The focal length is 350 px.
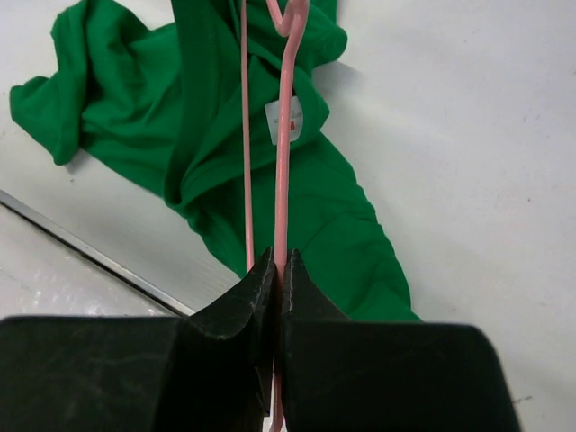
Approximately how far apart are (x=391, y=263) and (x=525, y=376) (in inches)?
6.03

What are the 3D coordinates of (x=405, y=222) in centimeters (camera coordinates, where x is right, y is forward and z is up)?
(10.5, 33.9, -0.9)

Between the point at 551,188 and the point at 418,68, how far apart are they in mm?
177

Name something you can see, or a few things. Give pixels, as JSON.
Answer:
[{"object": "thin pink wire hanger", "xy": [285, 190]}]

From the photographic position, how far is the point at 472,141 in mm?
352

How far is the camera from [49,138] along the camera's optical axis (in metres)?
0.35

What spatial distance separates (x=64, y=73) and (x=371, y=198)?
315 millimetres

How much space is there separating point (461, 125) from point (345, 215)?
0.520 feet

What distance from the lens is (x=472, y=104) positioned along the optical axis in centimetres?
36.0

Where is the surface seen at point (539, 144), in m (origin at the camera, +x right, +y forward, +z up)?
(0.243, 0.348, 0.069)

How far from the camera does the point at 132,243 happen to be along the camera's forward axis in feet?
1.14

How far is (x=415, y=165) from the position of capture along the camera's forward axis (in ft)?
1.15

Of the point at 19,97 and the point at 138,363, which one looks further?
the point at 19,97

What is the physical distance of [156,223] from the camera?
35.0cm

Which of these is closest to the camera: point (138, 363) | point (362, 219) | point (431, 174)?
point (138, 363)

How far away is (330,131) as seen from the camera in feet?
1.19

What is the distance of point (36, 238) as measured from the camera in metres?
0.35

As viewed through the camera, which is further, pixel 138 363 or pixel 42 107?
pixel 42 107
